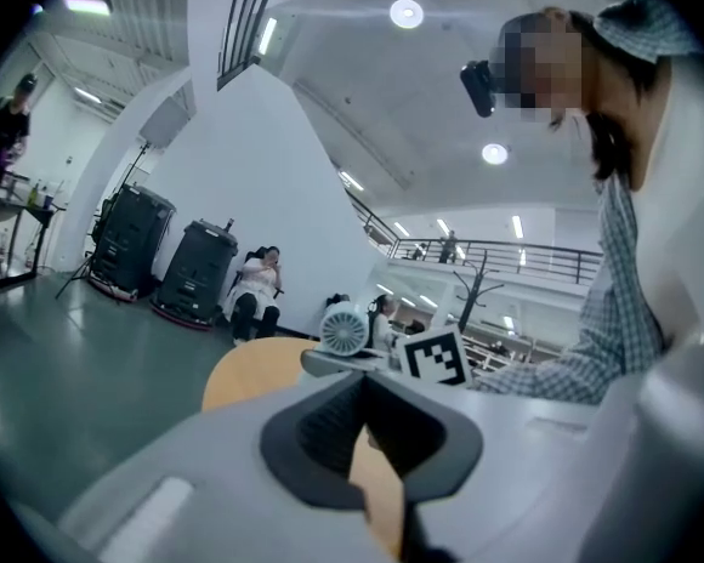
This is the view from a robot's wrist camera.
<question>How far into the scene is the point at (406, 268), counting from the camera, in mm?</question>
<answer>about 4749 mm</answer>
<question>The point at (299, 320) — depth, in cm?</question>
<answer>about 263.8 cm</answer>
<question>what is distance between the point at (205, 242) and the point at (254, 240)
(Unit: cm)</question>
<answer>about 75.8 cm</answer>
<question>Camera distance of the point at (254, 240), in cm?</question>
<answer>about 211.9 cm</answer>
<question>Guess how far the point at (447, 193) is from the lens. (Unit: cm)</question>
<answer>about 440.6 cm</answer>
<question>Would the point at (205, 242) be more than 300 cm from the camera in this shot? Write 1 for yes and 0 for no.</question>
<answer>0</answer>
